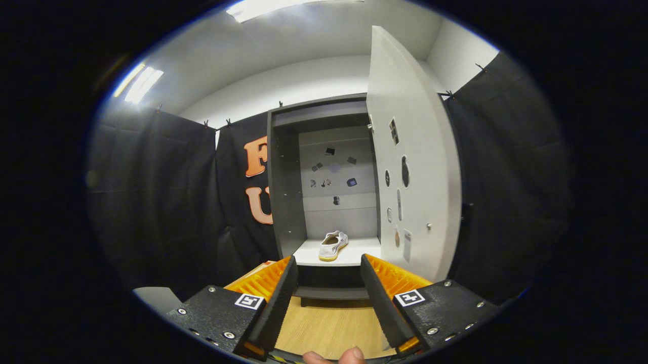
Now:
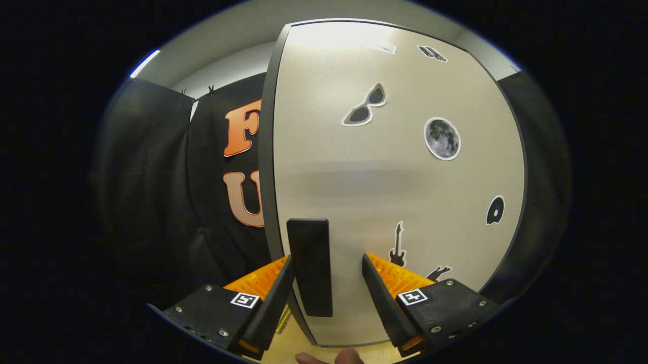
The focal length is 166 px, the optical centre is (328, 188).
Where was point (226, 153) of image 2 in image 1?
[247, 174]
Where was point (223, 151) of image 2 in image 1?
[244, 172]
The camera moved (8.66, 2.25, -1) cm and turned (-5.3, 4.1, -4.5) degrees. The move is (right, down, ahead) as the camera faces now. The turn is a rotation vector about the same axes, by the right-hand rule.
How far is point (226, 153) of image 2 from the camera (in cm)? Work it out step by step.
Same point in image 1: (247, 174)
Lens distortion: too large to triangulate
Estimated depth ≈ 69.6 cm
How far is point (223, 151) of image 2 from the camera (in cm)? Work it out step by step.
Same point in image 1: (244, 172)
Lens distortion: too large to triangulate
Estimated depth ≈ 69.9 cm
